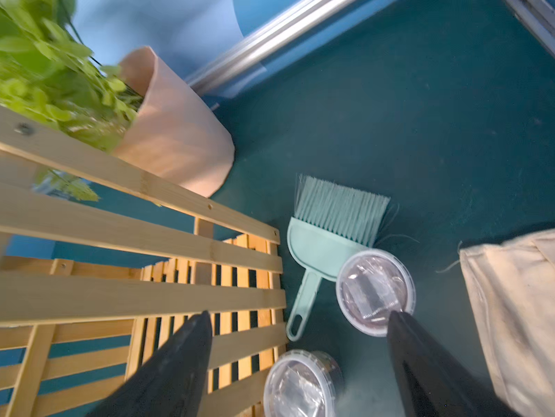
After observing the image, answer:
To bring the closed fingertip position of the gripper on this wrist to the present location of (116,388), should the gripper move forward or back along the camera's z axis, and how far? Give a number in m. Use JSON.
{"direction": "back", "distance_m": 0.029}

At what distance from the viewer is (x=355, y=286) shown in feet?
0.734

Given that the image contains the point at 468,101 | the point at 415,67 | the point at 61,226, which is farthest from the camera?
the point at 415,67

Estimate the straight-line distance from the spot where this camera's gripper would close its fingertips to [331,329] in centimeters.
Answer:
21.2

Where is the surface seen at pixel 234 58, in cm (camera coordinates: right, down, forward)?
(-7.6, -25.2, 41.3)

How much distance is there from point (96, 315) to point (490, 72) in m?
0.447

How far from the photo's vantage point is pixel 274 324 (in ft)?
0.958

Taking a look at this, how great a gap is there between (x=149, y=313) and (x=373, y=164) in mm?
289

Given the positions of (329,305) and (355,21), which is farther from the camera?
(355,21)

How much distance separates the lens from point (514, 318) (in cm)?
19.2

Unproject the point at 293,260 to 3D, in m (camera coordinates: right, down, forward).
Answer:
(0.024, 0.068, 0.334)

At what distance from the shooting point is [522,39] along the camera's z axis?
10.11 inches

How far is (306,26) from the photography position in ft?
1.210

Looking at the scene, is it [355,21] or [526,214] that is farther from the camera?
[355,21]

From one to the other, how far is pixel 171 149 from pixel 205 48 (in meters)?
0.236

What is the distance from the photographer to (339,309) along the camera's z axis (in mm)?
283

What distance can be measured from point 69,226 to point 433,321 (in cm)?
30.8

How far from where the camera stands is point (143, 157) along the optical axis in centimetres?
31.9

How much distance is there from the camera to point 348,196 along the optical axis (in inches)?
12.40

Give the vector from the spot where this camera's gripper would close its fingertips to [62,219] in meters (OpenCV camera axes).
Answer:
(-0.131, -0.040, 0.046)

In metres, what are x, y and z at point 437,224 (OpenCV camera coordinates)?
(0.182, 0.016, 0.252)

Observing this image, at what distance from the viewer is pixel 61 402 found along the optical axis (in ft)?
1.116

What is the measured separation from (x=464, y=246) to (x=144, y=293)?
11.65 inches

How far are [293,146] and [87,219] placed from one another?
0.298 m

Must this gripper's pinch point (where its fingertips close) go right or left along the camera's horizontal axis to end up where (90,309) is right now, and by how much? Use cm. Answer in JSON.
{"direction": "left", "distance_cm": 11.4}

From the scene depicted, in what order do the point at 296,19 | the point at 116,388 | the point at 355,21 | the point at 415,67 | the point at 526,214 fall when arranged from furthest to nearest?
the point at 355,21
the point at 296,19
the point at 415,67
the point at 526,214
the point at 116,388

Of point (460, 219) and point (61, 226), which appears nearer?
point (61, 226)
